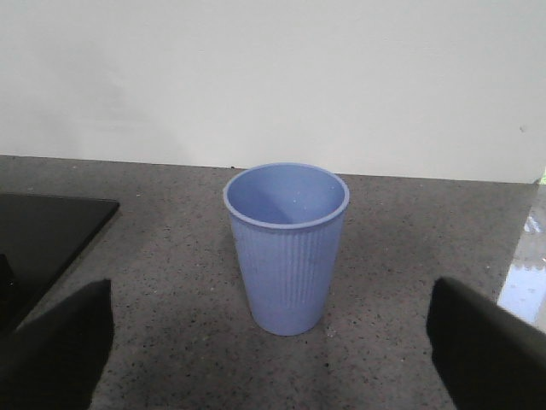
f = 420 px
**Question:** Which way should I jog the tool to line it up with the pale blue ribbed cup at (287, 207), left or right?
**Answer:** right

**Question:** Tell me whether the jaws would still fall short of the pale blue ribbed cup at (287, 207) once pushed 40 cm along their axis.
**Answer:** No.

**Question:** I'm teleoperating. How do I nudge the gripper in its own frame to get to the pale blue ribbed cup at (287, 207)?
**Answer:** Right 1.0 cm / down 4.9 cm / forward 19.6 cm.

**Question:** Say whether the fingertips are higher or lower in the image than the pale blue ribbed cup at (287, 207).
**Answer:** Lower.

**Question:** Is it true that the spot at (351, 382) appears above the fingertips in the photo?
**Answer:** No.

